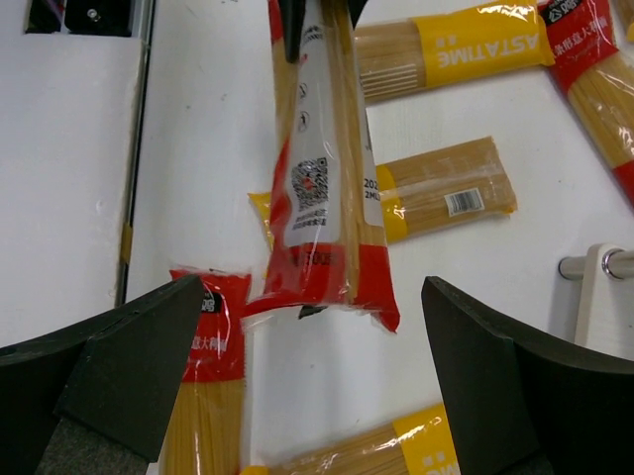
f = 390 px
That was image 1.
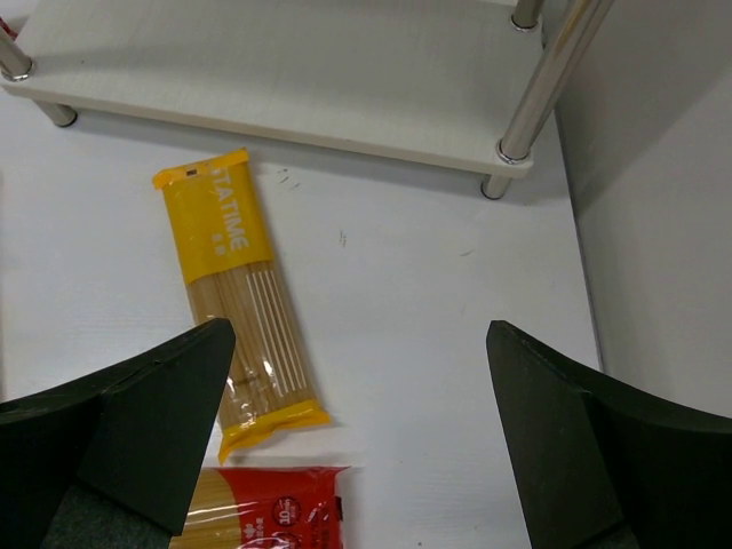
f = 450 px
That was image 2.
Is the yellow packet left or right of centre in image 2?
Left

